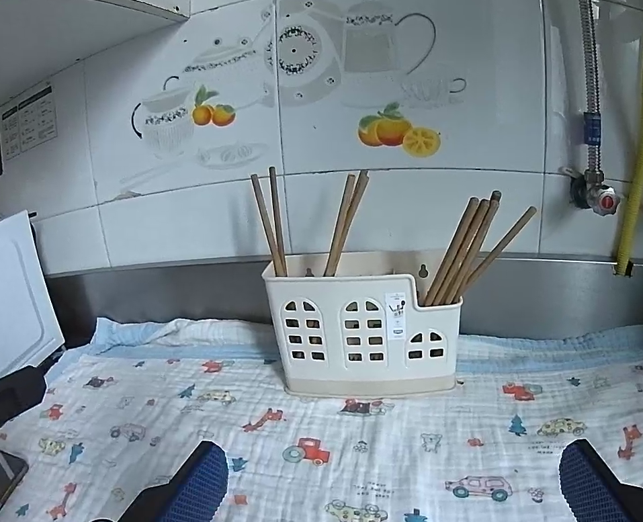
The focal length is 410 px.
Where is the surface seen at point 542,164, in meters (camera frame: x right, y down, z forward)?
(0.267, -0.130, 0.454)

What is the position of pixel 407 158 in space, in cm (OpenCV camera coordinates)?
(10.2, -12.9, 49.4)

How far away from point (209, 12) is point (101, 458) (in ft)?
1.829

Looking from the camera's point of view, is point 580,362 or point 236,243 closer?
point 580,362

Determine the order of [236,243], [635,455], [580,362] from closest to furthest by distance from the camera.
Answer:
1. [635,455]
2. [580,362]
3. [236,243]

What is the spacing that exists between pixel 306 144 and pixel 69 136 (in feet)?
1.370

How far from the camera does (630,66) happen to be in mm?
378

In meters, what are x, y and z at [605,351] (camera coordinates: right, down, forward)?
(0.367, 0.108, 0.436)

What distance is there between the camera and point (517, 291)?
1.592ft

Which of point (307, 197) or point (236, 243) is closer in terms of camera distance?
point (307, 197)

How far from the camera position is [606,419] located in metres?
0.321

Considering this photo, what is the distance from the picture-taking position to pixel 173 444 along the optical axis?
380 millimetres

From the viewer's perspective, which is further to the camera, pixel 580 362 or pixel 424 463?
pixel 580 362

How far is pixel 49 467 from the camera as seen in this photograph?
0.349 m

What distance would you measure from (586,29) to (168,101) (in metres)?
0.538

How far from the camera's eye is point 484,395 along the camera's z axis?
400 millimetres

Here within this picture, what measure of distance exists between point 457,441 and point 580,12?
0.530 metres

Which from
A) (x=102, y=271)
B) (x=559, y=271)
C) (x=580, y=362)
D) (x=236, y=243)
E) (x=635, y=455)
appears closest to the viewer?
(x=635, y=455)

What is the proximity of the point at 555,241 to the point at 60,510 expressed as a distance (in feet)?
2.150

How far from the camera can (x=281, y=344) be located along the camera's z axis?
43.2 cm

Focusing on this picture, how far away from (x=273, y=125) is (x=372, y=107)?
0.127 meters

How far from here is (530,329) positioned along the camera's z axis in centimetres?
49.5

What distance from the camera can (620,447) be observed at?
0.282 meters
